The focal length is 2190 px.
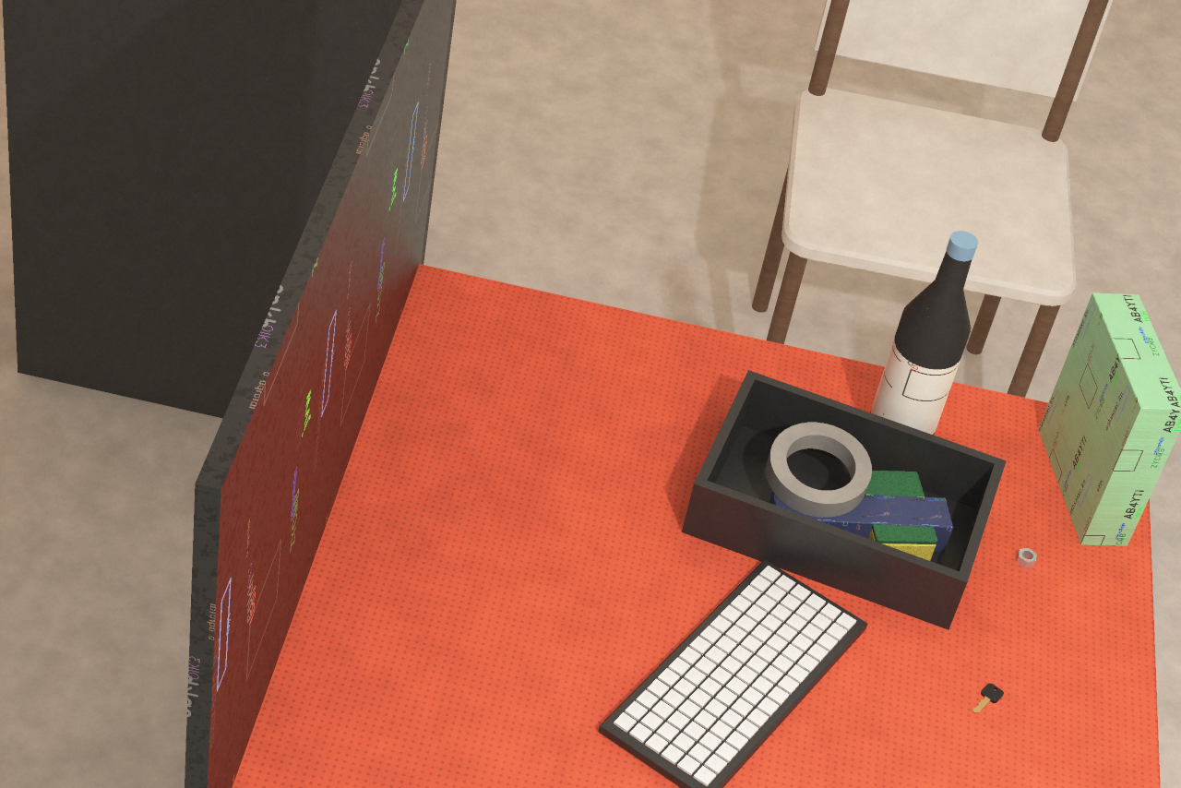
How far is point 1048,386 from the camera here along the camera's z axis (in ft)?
12.373

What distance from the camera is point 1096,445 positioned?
2395 millimetres

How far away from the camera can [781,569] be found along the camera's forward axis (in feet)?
7.597

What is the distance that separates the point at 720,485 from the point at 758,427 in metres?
0.190

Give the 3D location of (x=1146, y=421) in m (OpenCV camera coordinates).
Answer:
(0.583, 0.029, 2.302)

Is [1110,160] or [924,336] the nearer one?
[924,336]

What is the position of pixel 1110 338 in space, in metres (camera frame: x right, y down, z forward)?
(0.561, -0.060, 2.367)

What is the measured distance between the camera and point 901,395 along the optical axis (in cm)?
241.3

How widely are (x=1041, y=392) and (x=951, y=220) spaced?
57.0 centimetres

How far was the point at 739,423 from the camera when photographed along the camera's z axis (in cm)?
244.3

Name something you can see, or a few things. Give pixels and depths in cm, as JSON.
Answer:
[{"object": "key", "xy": [988, 697], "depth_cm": 224.3}, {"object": "bottle", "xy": [928, 344], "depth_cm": 235.7}]

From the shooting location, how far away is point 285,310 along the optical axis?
178.9 cm

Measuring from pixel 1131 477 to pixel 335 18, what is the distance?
1.211 metres

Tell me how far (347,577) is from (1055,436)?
836mm

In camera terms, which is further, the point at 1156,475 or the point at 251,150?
the point at 251,150

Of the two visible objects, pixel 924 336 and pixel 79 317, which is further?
pixel 79 317

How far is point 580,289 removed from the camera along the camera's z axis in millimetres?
3776

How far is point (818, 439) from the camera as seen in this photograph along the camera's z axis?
93.99 inches
